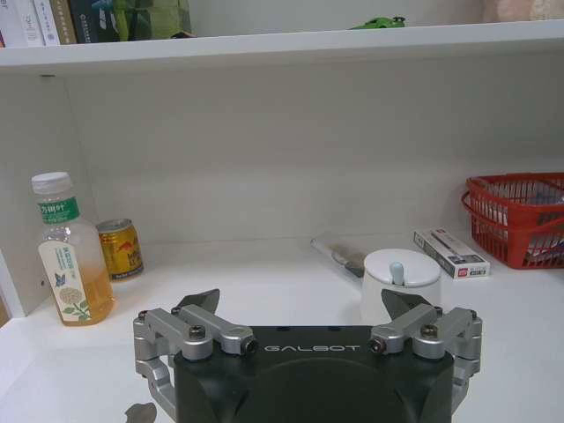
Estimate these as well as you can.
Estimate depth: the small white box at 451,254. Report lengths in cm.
Roughly 56.8 cm.

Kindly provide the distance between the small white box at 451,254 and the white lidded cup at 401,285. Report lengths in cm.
Best guess: 25.6 cm.

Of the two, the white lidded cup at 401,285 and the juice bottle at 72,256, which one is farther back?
I think the juice bottle.

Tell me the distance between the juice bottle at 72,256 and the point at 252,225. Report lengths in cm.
About 34.2 cm.

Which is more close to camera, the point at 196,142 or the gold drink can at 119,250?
Should be the gold drink can at 119,250.

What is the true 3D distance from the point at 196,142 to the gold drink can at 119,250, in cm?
Approximately 23.8 cm.

